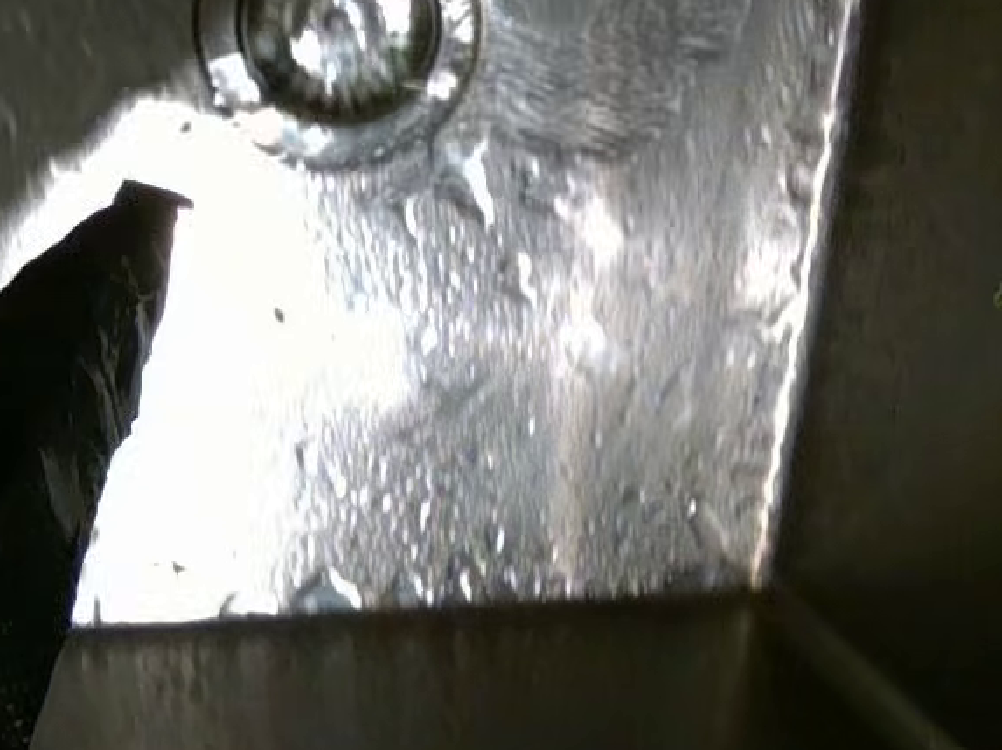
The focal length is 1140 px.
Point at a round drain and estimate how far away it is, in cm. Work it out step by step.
Position in the image: (338, 21)
Edges: (199, 40), (474, 2)
Span in pixels = √((474 − 199)² + (40 − 2)²) = 278 px
True span ≈ 11.8 cm
Distance from the camera = focal length × true span ÷ span in pixels = 1140 × 11.8 ÷ 278 = 48.4 cm
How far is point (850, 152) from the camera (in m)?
0.529
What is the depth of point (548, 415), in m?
0.551
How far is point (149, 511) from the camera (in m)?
0.518
